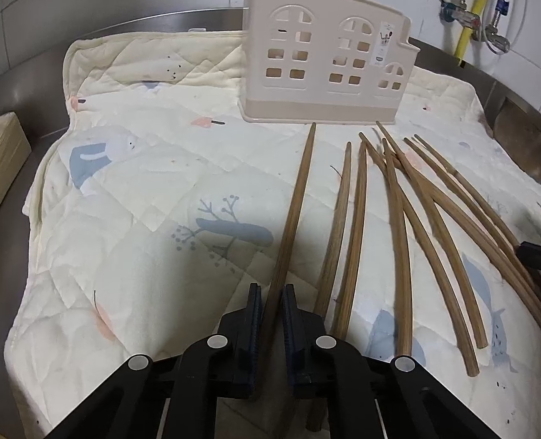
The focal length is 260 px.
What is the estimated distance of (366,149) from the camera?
22.7 centimetres

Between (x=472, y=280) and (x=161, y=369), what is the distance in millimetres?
196

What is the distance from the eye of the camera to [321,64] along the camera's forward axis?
20.6cm

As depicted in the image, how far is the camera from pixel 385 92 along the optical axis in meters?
0.243

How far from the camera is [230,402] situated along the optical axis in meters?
0.090

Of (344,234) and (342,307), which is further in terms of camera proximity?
(344,234)

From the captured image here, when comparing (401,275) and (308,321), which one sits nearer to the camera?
(308,321)

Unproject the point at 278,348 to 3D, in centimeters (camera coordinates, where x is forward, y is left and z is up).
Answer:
(10.9, -0.3, -6.0)

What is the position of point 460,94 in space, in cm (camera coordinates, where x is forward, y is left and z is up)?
(37.6, -39.2, 26.3)

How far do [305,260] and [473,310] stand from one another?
0.121 m

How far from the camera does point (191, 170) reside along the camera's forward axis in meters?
0.187

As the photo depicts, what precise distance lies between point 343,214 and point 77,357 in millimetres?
181

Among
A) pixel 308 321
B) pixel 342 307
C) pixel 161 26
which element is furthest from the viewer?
pixel 161 26

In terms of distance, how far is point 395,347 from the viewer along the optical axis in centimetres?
11.1

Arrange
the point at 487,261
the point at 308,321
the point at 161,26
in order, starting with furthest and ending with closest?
1. the point at 161,26
2. the point at 487,261
3. the point at 308,321

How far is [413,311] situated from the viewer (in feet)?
0.413

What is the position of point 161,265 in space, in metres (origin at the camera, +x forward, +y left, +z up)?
(0.133, 0.061, -0.025)

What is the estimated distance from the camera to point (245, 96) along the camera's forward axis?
0.761 ft

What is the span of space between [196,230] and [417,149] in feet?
0.768

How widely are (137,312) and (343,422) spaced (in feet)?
0.360

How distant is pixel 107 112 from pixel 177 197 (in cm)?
16.7

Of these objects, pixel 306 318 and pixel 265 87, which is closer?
pixel 306 318

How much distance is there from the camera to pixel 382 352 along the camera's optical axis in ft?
0.360
